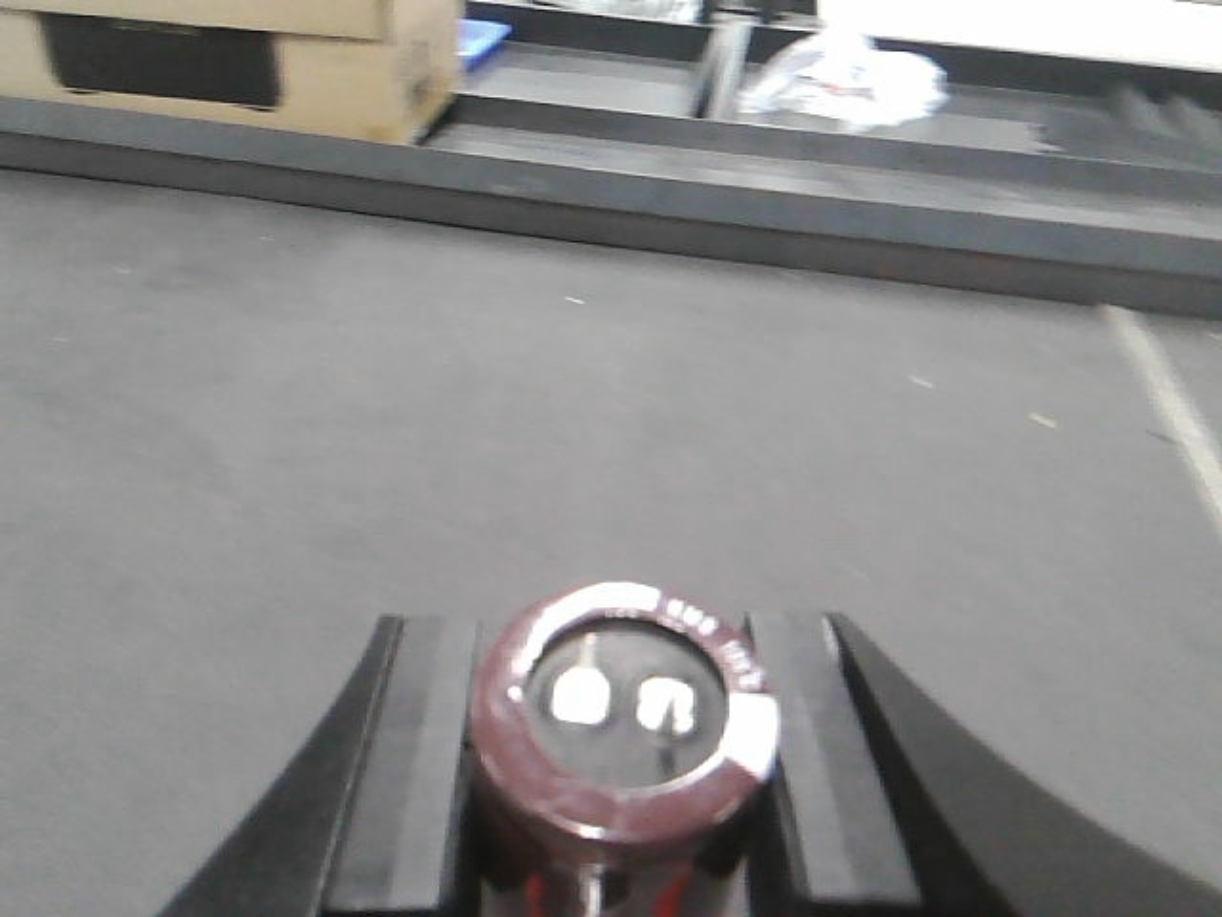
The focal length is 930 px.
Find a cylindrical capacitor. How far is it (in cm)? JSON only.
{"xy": [625, 707], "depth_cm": 9.2}
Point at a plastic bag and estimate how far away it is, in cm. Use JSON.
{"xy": [829, 75], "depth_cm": 151.6}
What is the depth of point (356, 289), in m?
0.834
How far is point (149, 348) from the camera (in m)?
0.740
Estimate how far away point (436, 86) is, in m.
1.056
